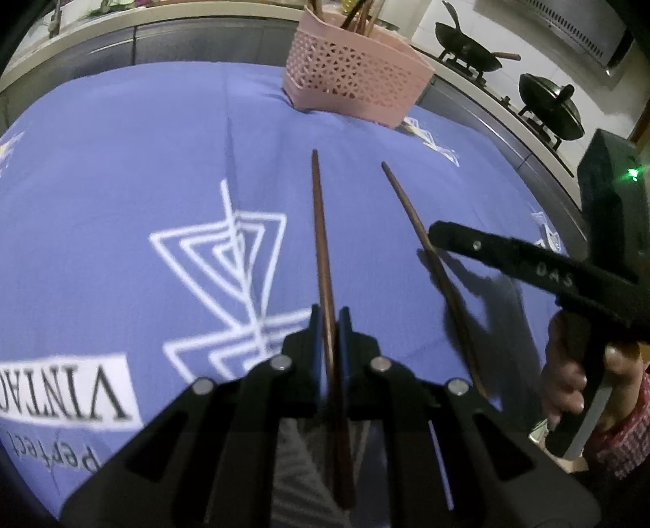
Question: How far is the spot at x=340, y=182 located from the pink lattice basket at x=358, y=83 (mm)? Digits only.
Answer: 136

Question: Could you estimate how far the spot at x=340, y=182 is from the camera (mm)? Digits only.
Answer: 189

Question: Looking at this photo, what's the depth of the blue cloth at x=122, y=171 (mm)? Digits only.
Answer: 122

Question: camera to the spot at x=417, y=165 distance pls
(in mm) Digits only.
Answer: 259

Question: How far is the blue cloth at x=122, y=171 away from the spot at x=417, y=165 (mm)? Digits only.
Answer: 282

Question: Which one is closer to the lens, the pink lattice basket at x=358, y=83 or the spot at x=541, y=242, in this image?
Answer: pink lattice basket at x=358, y=83

